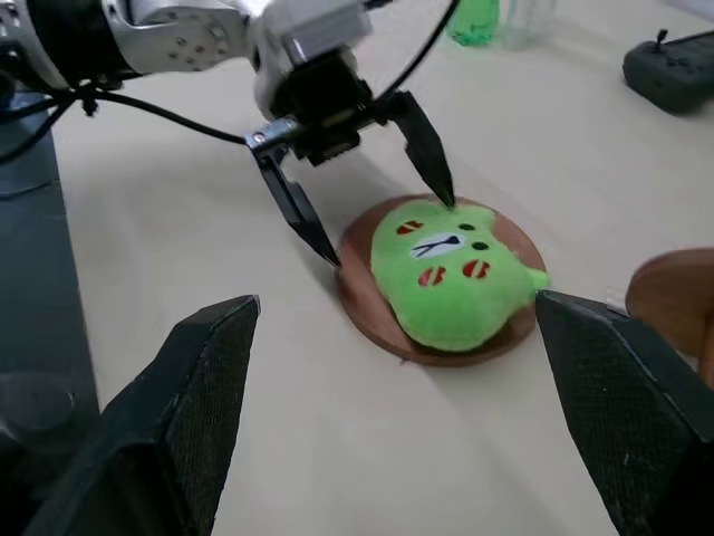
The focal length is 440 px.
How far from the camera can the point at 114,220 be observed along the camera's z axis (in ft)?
1.098

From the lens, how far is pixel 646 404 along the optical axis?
6.3 cm

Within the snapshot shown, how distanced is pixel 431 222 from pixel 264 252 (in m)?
0.123

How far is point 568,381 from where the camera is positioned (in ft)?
0.283

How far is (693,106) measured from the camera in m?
0.426

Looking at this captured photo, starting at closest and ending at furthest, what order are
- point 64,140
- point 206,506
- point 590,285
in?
point 206,506
point 590,285
point 64,140

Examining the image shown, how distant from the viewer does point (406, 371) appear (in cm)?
26.1

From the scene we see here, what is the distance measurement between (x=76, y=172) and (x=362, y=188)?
0.809 ft

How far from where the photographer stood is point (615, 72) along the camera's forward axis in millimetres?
495

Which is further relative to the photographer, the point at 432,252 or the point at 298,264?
the point at 298,264

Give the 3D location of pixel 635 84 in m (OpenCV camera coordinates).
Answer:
(0.291, -0.189, 0.451)

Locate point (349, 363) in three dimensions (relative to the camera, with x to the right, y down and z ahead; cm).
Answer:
(-0.3, 5.8, 26.4)

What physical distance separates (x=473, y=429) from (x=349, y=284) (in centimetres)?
11.4

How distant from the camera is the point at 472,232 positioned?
25.1 cm

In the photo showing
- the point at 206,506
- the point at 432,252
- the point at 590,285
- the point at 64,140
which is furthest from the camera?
the point at 64,140

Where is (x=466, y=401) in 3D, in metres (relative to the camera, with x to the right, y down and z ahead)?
(0.065, 0.077, 0.251)

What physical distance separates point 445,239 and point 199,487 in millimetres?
200

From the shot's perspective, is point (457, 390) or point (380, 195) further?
point (380, 195)

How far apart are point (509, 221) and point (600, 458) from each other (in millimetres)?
272

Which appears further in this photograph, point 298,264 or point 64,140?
point 64,140

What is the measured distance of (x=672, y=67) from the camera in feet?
1.385

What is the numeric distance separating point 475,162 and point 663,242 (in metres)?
0.158

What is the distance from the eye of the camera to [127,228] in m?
0.329
